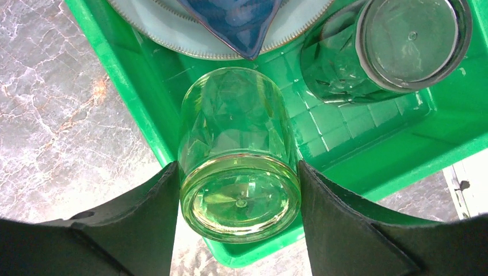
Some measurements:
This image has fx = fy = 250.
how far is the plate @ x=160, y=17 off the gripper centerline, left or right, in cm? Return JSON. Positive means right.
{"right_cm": -6.4}
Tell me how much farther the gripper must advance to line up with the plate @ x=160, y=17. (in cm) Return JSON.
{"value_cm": 11.9}
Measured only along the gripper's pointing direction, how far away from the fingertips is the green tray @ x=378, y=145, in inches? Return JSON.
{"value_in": 2.4}
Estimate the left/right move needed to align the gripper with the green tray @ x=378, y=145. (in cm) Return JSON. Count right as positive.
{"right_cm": 13.0}
